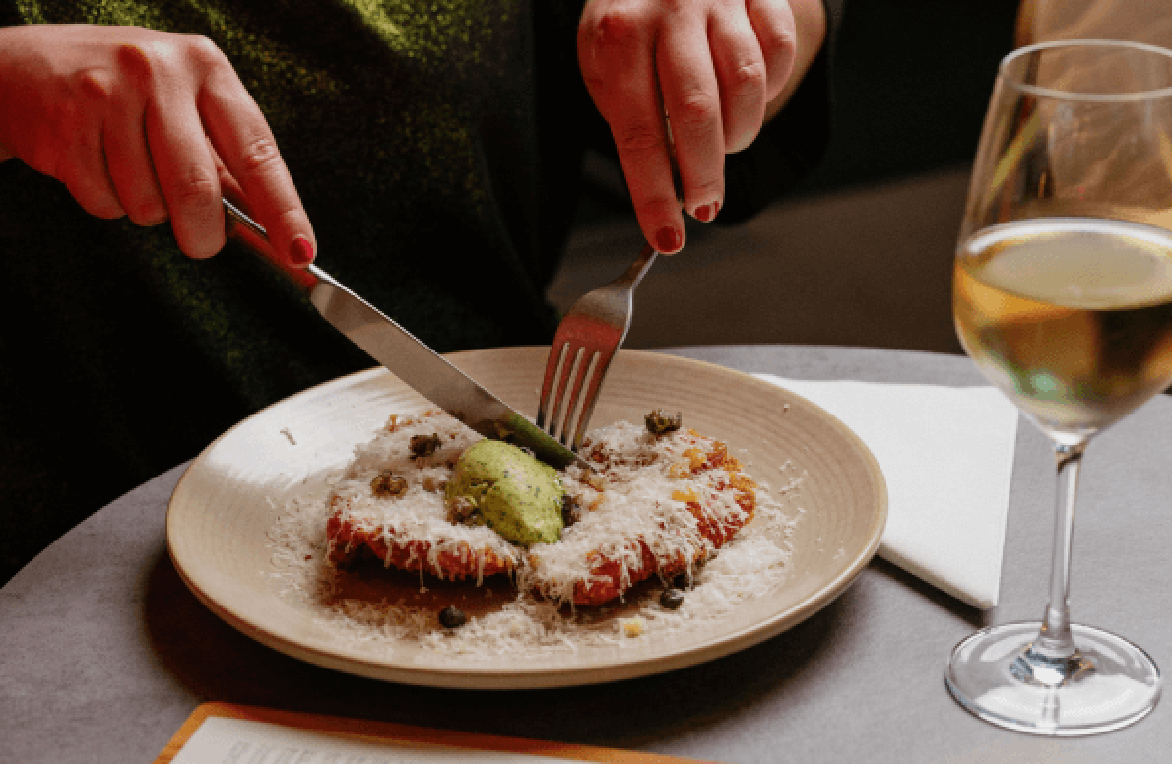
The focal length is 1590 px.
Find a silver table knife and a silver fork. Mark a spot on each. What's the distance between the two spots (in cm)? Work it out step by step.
Silver table knife: at (406, 353), depth ≈ 60.7 cm
Silver fork: at (587, 353), depth ≈ 64.3 cm
Gap in the image plane ≈ 6.9 cm
Depth gap = 64.3 - 60.7 = 3.6 cm
Total distance = √(gap in the image plane² + depth gap²) = √(6.9² + 3.6²) = 7.8 cm
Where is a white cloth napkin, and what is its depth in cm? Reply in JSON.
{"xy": [934, 475], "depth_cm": 61.6}
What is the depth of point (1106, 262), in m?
0.450
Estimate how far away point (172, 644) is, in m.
0.540
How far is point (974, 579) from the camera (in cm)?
54.1
